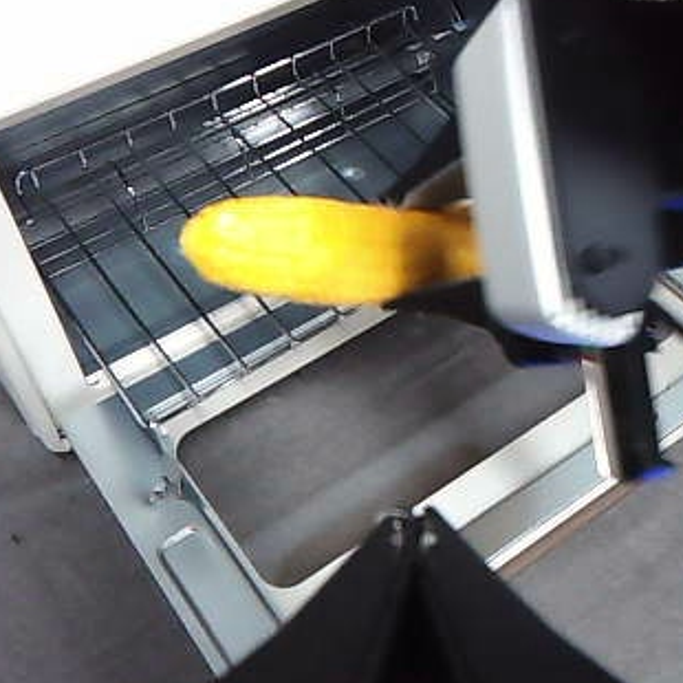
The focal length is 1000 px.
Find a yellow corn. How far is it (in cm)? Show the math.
Pixel: (316, 250)
Edge pixels: (330, 201), (330, 302)
Size in pixels = 302 - 201 = 101 px
Actual size ≈ 2.8 cm
Depth = focal length * actual size / size in pixels = 1000 * 2.8 / 101 = 27.7 cm
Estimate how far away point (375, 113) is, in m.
0.56
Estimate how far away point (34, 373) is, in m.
0.40
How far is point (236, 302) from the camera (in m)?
0.46
